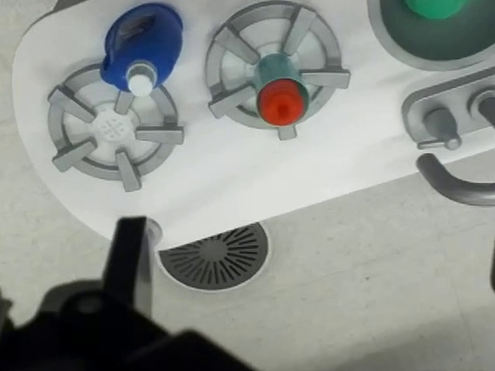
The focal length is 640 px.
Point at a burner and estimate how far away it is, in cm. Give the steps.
Pixel: (115, 131)
Endpoints: (49, 109), (174, 147)
Apparent span = √((174 − 49)² + (147 − 109)²) = 131 px
Actual span ≈ 12.9 cm
Distance = focal length × actual span / apparent span = 640 × 12.9 / 131 = 63.0 cm
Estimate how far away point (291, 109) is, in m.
0.521
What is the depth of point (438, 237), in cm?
130.1
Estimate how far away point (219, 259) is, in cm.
132.3
